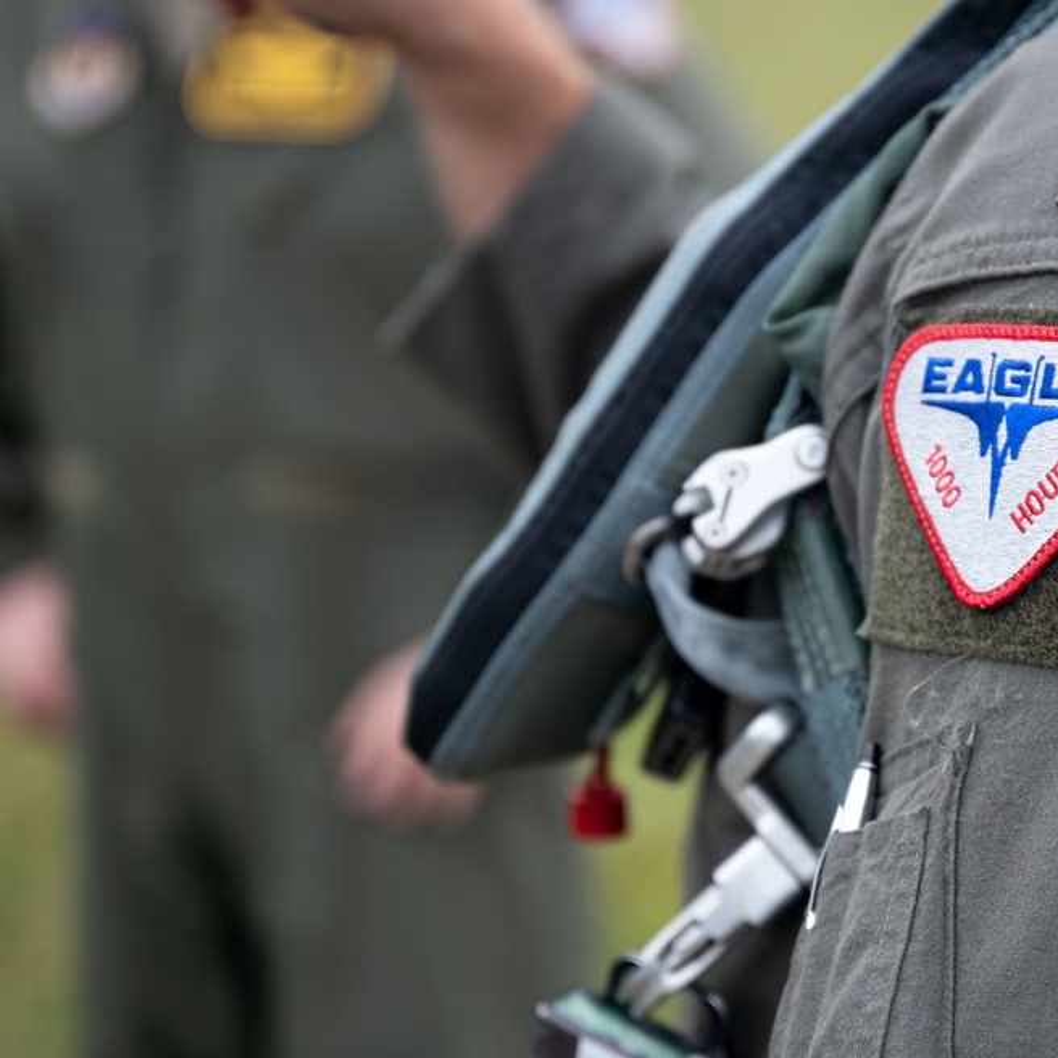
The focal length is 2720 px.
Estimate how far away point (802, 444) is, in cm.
88.7
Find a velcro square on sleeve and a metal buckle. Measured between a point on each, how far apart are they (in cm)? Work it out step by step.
Velcro square on sleeve: at (1033, 486), depth ≈ 77.3 cm
Metal buckle: at (733, 881), depth ≈ 93.0 cm
Gap in the image plane ≈ 15.6 cm
Depth gap = 93.0 - 77.3 = 15.7 cm
Total distance = sqrt(gap in the image plane^2 + depth gap^2) = sqrt(15.6^2 + 15.7^2) = 22.1 cm
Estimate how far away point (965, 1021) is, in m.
0.741
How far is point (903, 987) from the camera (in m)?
0.752
